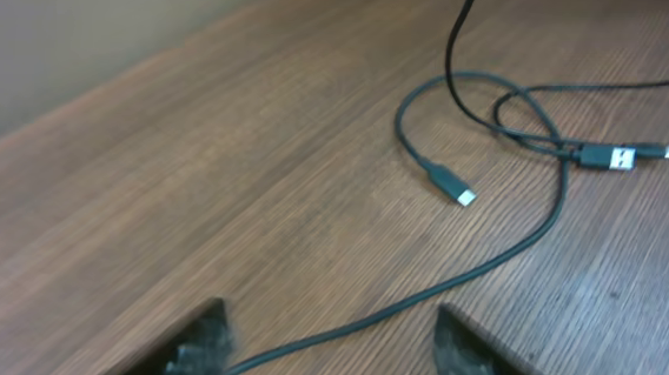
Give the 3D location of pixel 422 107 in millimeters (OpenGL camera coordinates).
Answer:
(66, 61, -289)

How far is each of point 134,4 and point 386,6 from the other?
0.823 ft

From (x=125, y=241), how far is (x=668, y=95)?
38.3cm

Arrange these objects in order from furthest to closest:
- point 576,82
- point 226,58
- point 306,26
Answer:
1. point 306,26
2. point 226,58
3. point 576,82

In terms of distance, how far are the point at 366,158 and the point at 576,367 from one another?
0.528 feet

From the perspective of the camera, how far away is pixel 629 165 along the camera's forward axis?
8.96 inches

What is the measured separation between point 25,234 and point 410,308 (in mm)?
248

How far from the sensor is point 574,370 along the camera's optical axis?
16.4cm

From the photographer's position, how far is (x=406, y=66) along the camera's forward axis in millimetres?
326

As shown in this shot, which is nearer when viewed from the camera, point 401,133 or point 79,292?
point 79,292

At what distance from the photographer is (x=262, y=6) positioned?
0.432m

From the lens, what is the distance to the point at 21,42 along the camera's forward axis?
1.029 feet

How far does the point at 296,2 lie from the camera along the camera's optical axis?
428 mm

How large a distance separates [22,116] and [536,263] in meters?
0.415

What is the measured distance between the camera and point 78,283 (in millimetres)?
219

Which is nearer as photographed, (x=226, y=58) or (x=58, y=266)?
(x=58, y=266)

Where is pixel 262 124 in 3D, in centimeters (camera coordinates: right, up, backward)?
(-5.6, 4.9, -29.6)

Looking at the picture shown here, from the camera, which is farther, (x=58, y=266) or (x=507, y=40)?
(x=507, y=40)

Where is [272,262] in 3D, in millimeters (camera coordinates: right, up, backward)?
(-35, -42, -215)

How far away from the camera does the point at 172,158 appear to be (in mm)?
281

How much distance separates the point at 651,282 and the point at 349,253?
0.494 ft

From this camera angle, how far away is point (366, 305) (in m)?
0.193

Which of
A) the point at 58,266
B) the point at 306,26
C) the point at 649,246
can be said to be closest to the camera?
the point at 649,246
